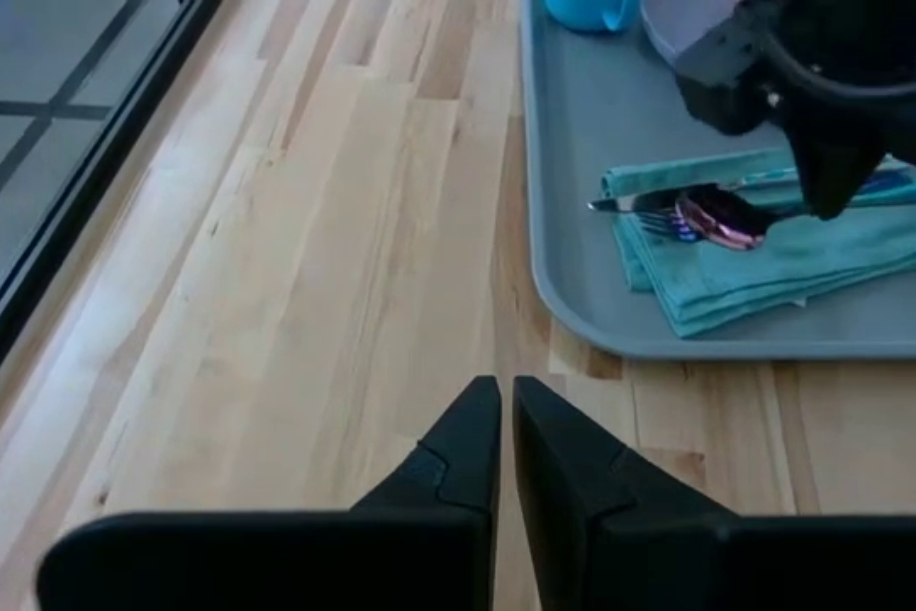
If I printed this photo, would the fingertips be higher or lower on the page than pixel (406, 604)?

higher

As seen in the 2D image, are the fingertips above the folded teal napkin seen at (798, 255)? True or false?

false

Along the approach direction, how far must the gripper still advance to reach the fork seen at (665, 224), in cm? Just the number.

27.0

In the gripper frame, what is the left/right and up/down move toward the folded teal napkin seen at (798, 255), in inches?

right: 8.2, then down: 1.3

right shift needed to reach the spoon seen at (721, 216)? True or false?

true

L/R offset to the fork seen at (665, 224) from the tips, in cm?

right: 12.6

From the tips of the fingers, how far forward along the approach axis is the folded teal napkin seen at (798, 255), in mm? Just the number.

249

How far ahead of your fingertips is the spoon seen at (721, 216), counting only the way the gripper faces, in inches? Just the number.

10.5

